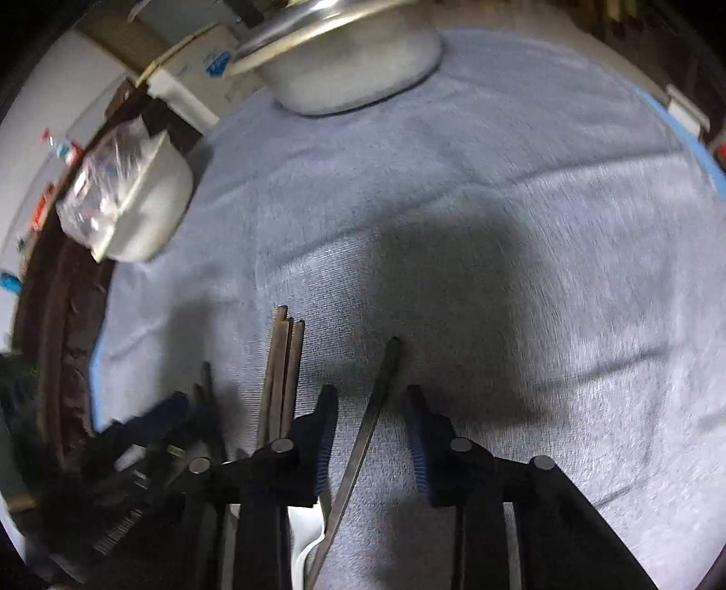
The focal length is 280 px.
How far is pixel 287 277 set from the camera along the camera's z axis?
172 mm

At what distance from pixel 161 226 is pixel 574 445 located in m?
0.396

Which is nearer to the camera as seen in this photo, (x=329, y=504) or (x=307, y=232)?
(x=329, y=504)

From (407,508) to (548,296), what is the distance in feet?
0.409

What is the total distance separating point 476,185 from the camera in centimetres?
14.0

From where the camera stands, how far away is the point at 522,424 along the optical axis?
0.348 feet

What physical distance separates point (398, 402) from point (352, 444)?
0.107ft

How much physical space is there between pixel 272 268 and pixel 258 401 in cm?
8.8

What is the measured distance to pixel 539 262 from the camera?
11.9cm

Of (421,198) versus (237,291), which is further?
(237,291)

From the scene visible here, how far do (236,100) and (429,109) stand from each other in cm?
177.2

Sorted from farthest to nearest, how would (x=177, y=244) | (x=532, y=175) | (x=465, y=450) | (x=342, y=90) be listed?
(x=177, y=244) → (x=342, y=90) → (x=532, y=175) → (x=465, y=450)

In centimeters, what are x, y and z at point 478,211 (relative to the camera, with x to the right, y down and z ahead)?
(6.1, -6.0, 13.6)

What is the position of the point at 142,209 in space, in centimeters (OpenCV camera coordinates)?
(-23.6, -11.6, 20.4)

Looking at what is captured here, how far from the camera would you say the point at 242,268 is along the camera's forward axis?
19.2 cm

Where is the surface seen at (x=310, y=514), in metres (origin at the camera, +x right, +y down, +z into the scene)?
(-0.032, 0.107, 0.123)

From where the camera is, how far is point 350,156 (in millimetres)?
181

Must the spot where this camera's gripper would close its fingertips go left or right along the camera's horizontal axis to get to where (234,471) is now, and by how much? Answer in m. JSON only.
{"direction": "left", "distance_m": 0.043}

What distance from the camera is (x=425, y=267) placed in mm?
140

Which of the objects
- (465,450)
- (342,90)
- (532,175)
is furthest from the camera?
(342,90)

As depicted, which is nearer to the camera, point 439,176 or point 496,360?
point 496,360

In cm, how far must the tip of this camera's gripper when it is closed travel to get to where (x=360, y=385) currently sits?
1.1

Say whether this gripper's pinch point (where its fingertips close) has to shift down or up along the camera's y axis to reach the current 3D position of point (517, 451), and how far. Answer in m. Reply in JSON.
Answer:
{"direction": "down", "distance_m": 0.023}

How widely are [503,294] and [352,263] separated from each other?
0.084 meters

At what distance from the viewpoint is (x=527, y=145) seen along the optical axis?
133 mm

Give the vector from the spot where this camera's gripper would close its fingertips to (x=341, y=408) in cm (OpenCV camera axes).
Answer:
(-1.5, 0.9, 1.0)

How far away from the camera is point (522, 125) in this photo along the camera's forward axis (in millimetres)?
138
